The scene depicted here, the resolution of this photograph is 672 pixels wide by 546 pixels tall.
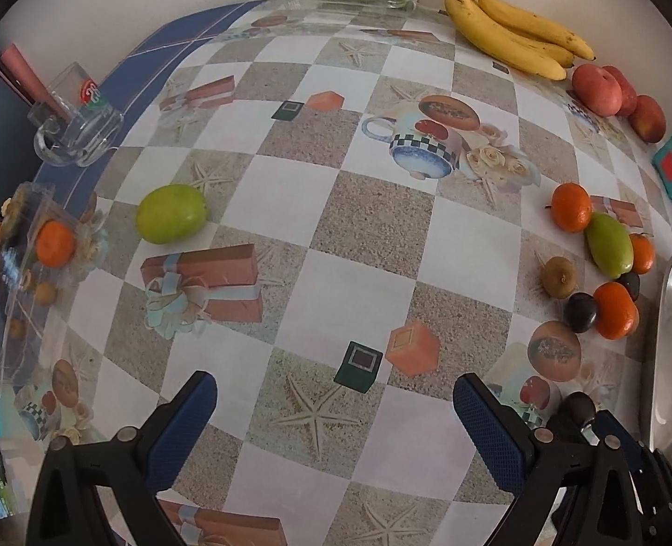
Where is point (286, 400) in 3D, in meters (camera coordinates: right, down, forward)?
(-0.027, 0.070, 0.145)

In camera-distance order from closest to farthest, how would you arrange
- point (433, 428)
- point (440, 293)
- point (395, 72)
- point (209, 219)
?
point (433, 428)
point (440, 293)
point (209, 219)
point (395, 72)

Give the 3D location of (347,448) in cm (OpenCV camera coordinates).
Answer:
(0.7, 9.6, 13.5)

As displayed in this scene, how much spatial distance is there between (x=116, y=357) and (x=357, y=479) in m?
0.185

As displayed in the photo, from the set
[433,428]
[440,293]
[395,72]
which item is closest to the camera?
[433,428]

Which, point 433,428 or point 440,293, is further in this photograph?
point 440,293

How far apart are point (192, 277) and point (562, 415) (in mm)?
261

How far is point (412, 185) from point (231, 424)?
188 mm

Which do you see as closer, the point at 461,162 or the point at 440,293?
the point at 440,293

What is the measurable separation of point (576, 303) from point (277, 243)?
0.640ft

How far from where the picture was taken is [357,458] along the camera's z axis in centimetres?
13.3

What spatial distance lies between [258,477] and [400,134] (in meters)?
0.250

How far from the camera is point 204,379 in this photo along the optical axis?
0.303 ft

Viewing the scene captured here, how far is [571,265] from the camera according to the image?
134 millimetres

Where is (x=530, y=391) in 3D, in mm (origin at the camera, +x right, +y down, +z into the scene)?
(121, 71, 135)

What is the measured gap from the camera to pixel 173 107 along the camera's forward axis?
0.740ft

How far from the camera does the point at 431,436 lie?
5.25 inches

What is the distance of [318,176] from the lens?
18.5 cm

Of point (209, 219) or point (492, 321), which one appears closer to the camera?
point (492, 321)

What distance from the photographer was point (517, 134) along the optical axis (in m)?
0.188

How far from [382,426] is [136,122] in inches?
14.41

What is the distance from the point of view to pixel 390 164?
18.5 centimetres

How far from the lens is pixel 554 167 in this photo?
0.178 m
